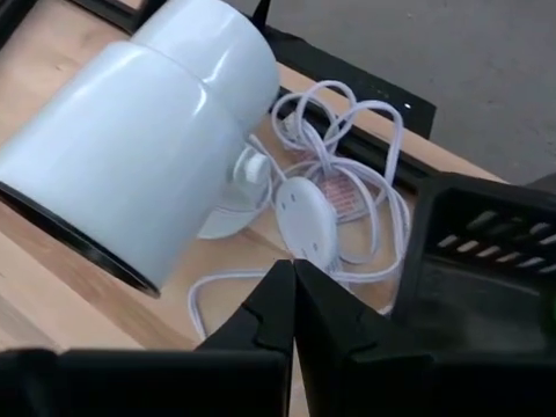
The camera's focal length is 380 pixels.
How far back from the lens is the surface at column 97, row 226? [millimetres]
151 millimetres
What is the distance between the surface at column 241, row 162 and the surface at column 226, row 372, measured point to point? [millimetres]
175 millimetres
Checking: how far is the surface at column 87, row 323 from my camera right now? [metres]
0.317 metres
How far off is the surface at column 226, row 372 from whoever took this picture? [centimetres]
3.4 centimetres
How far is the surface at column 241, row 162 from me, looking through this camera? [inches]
8.0 inches
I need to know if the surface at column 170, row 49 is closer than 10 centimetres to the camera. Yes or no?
no
